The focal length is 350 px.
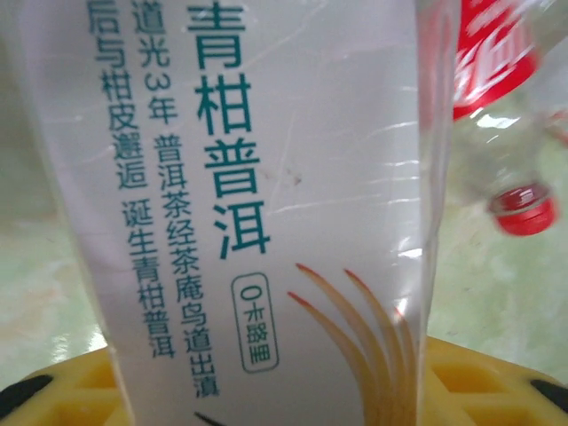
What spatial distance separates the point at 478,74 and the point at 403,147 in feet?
0.403

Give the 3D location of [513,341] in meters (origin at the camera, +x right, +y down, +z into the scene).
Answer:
(0.168, 0.094, 0.253)

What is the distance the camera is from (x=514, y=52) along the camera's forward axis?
0.147m

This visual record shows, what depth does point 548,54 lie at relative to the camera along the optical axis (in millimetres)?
229

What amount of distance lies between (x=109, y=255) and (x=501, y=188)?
0.251 m

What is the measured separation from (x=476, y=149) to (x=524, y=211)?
54 millimetres

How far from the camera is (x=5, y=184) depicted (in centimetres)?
15.3

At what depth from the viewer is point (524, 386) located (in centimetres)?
6.2

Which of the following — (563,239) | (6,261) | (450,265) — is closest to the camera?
(6,261)

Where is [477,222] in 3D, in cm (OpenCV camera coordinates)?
(12.8, 0.6, 23.0)

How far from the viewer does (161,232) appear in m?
0.049

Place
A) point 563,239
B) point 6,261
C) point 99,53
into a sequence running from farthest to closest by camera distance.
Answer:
1. point 563,239
2. point 6,261
3. point 99,53

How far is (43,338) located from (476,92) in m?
0.229

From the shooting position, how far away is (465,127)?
21.8 cm

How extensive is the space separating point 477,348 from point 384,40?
0.258 meters

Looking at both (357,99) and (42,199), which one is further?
(42,199)

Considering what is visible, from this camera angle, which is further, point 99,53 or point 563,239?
point 563,239

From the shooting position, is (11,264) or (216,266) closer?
(216,266)

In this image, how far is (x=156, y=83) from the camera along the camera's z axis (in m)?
0.047

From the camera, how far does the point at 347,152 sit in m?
0.054

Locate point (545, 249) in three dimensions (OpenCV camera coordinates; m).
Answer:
(0.190, 0.027, 0.251)

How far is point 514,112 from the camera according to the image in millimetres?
227
